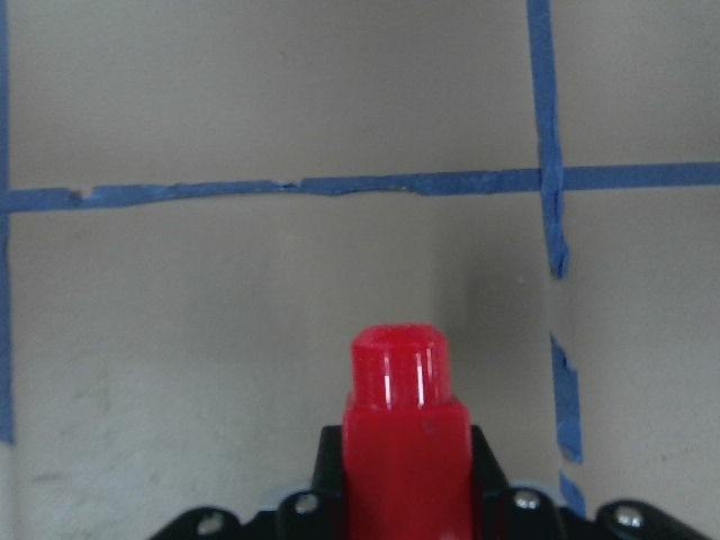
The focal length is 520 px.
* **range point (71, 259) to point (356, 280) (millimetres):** 122
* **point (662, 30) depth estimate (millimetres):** 224
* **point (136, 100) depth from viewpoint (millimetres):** 226
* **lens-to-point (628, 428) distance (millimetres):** 218
